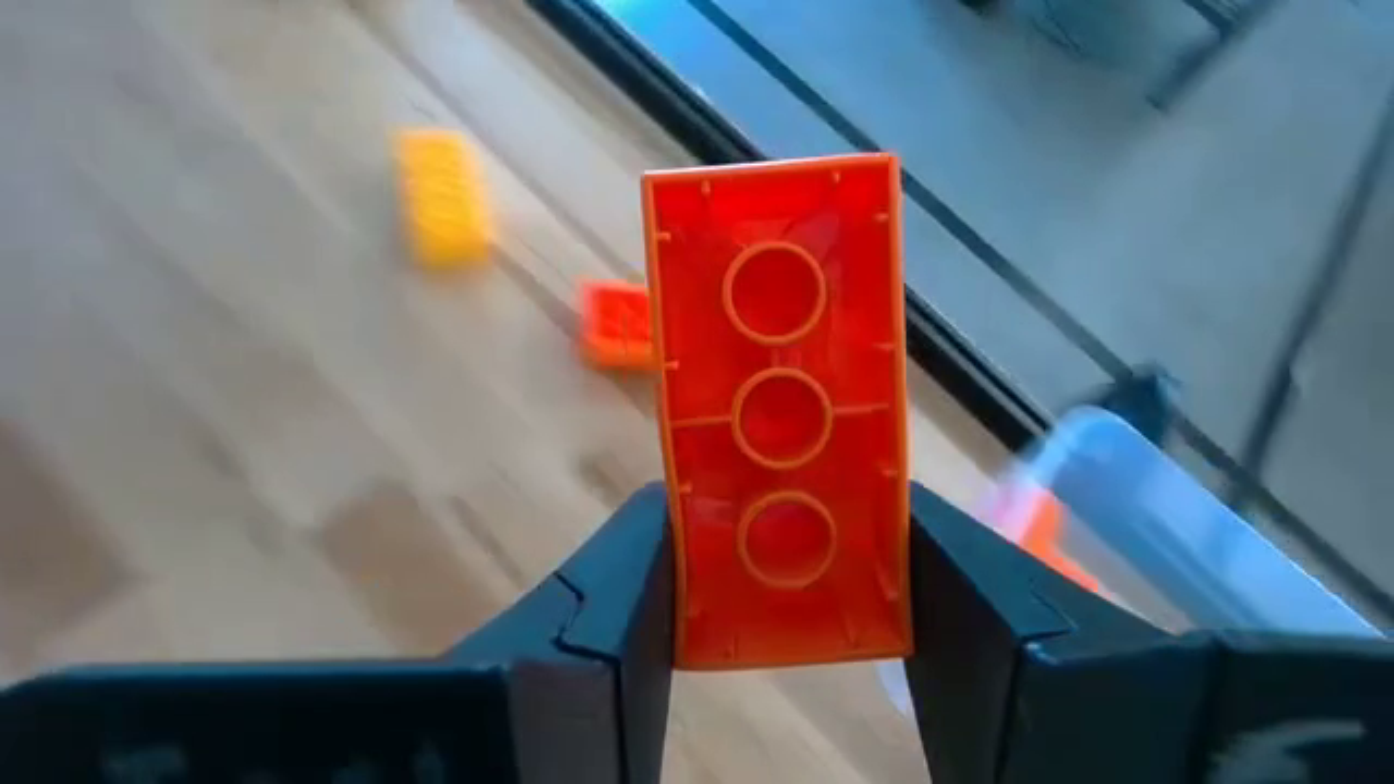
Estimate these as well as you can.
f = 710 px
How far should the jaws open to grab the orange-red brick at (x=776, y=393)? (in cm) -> 3.1cm.
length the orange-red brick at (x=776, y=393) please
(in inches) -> 2.6in.
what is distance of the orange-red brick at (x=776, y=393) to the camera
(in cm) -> 9.1cm.
